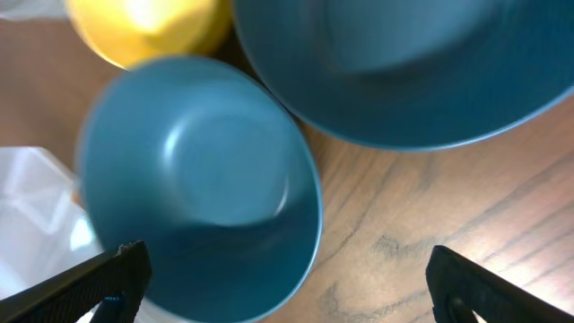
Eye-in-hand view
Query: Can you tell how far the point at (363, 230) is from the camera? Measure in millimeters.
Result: 212 mm.
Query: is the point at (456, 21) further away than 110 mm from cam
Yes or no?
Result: Yes.
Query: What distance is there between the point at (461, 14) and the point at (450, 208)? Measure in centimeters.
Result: 12.0 cm.
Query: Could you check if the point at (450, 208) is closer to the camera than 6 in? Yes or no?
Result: No.
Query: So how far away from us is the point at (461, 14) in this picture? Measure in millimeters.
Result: 171 mm.
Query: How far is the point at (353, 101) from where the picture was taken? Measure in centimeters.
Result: 19.3 cm.
